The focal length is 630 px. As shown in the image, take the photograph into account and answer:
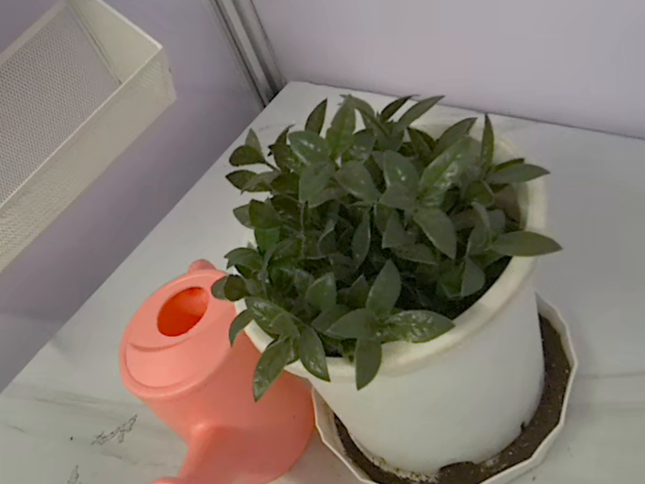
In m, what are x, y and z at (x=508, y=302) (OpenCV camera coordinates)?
(0.078, 0.026, 0.293)

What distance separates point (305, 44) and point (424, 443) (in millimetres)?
473

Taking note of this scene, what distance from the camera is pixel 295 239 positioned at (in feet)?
1.010

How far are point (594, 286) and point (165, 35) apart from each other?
0.486m

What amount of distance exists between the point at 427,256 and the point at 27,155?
1.388ft

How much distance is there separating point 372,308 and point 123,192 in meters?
0.502

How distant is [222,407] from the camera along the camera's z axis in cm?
37.3

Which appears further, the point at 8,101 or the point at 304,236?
the point at 8,101

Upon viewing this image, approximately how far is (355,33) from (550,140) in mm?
213

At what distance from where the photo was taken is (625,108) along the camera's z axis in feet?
1.687

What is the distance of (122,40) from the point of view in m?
0.561

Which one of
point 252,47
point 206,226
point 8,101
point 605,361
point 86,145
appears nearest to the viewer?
point 605,361

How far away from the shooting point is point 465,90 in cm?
60.8

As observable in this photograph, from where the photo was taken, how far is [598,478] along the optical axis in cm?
36.8

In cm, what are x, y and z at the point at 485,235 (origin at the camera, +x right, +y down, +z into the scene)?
(6.8, -0.1, 29.8)

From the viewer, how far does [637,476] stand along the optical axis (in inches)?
14.27

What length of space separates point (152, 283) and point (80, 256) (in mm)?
114

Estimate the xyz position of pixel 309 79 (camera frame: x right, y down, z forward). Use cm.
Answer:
(-2.2, -17.0, 75.9)

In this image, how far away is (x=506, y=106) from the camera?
0.587m

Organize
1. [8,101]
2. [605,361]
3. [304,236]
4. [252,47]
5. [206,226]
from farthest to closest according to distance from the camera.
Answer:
[252,47] > [206,226] > [8,101] > [605,361] > [304,236]

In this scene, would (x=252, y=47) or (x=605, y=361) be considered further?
(x=252, y=47)

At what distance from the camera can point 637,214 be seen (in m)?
0.475
